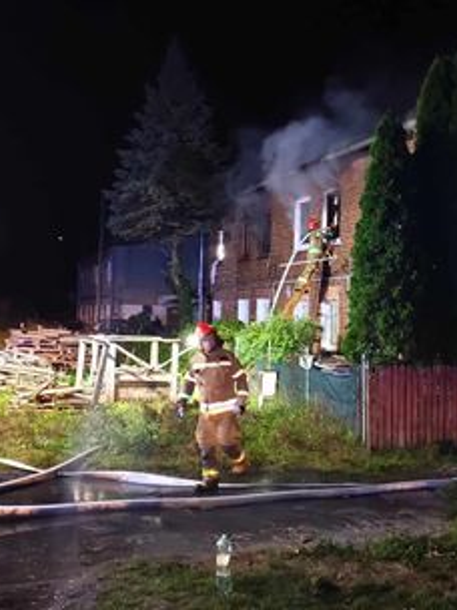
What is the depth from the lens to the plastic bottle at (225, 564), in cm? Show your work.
Opposite edges: (224, 533), (223, 595)
Real size across the view ≈ 35.9 cm
Apparent size = √((224 − 223)² + (595 − 533)²) = 62 px
Focal length ≈ 940 px
Depth = focal length × real size / apparent size = 940 × 35.9 / 62 = 544.3 cm
